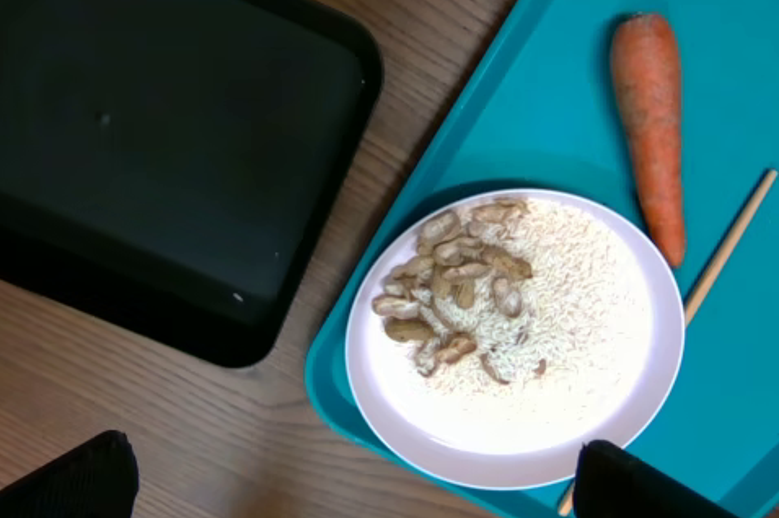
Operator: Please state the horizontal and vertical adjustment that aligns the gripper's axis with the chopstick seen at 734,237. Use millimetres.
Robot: right by 207 mm / down by 36 mm
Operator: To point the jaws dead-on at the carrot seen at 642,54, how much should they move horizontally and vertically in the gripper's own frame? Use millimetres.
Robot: right by 130 mm / up by 56 mm
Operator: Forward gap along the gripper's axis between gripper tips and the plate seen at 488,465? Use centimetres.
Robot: approx. 17.4 cm
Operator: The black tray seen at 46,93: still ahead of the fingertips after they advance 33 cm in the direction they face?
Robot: nope
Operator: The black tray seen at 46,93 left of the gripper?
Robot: yep
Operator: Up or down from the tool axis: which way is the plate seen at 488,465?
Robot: down
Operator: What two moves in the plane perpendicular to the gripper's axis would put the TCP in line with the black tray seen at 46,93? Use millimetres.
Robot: left by 165 mm / up by 35 mm
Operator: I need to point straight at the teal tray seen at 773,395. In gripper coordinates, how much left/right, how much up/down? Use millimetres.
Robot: right by 254 mm / down by 135 mm
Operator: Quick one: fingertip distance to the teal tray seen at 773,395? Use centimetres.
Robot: approx. 34.1 cm
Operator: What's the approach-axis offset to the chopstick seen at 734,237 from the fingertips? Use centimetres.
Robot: approx. 19.6 cm
